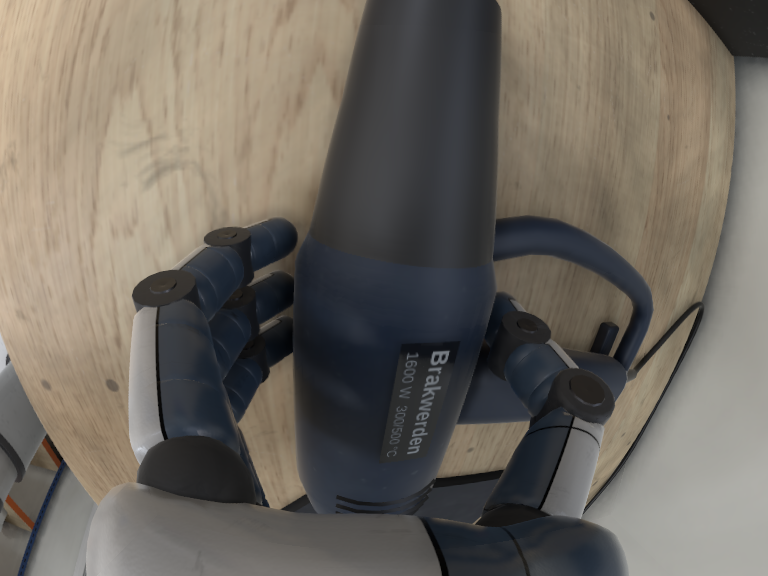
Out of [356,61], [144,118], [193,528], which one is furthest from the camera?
[144,118]

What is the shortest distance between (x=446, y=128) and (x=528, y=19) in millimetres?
124

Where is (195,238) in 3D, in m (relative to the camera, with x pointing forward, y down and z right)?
(0.130, -0.022, -0.082)

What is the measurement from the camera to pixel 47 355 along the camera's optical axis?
12.4 cm

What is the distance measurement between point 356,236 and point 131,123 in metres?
0.116

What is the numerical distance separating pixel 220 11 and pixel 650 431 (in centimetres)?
61.2

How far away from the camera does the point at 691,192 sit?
0.664ft

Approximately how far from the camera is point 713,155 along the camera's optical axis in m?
0.197

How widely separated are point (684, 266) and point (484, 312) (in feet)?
0.975

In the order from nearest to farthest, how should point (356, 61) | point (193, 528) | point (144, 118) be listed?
point (193, 528) < point (356, 61) < point (144, 118)

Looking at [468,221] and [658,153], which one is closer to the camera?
[468,221]

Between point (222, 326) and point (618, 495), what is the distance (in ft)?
1.999

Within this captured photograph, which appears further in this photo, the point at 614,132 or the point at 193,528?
the point at 614,132

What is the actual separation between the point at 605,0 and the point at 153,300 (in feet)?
0.906

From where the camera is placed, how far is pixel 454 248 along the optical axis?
3.44 inches

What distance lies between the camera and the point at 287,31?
4.18 inches

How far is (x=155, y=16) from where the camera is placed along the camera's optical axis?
0.281ft

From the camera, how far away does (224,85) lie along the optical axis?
0.109m

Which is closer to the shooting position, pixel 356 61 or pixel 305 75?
pixel 356 61

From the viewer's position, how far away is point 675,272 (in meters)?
0.232

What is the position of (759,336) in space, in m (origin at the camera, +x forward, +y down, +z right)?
(0.201, 0.054, 0.421)

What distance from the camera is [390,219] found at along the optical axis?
8.4 cm

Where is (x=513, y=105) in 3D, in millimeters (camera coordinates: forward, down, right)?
(141, -91, 64)
